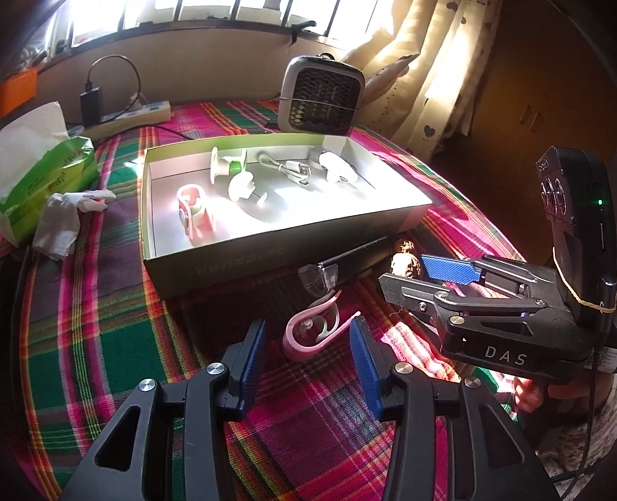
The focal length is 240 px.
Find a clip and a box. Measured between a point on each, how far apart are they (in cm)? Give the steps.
Clip: at (300, 343), depth ≈ 12.1 cm
Box: at (311, 223), depth ≈ 13.7 cm
Difference in the image plane ≈ 6.6 cm
Depth difference = 13.7 − 12.1 = 1.6 cm
Total distance = √(difference in the image plane² + depth difference²) = √(6.6² + 1.6²) = 6.8 cm
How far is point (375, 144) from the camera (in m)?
0.412
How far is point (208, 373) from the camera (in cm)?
7.2
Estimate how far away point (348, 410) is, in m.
0.108
